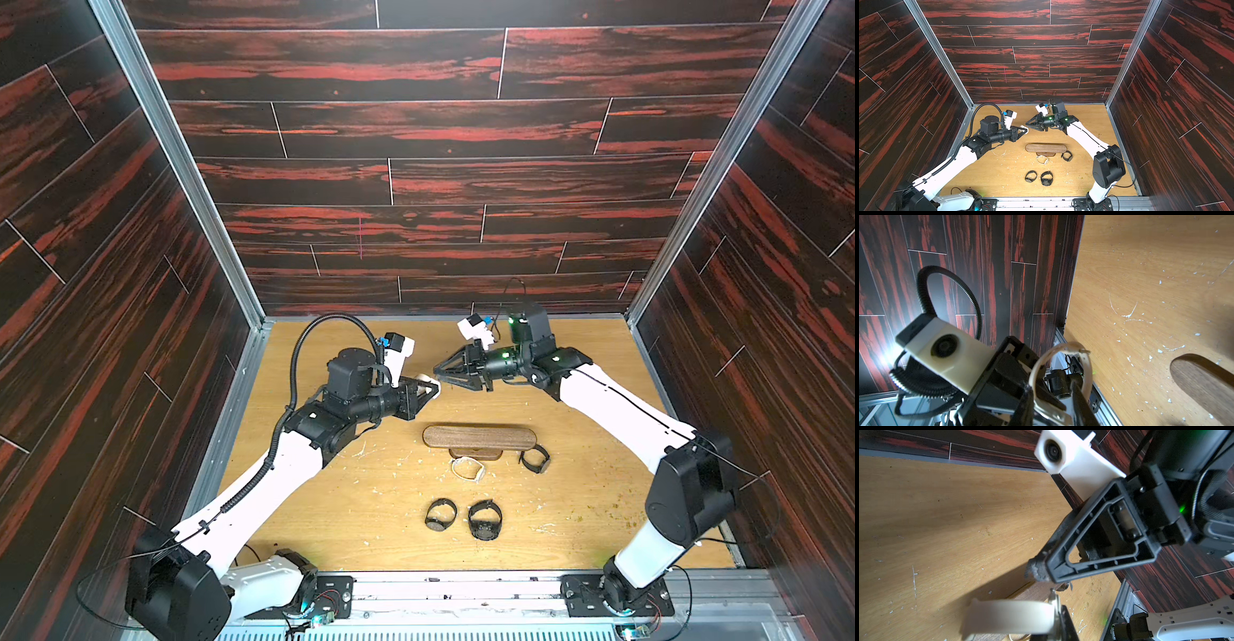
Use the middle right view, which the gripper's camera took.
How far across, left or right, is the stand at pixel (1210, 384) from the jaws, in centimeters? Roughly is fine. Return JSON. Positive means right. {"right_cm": 18}
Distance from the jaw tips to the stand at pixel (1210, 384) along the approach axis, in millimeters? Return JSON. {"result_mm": 45}
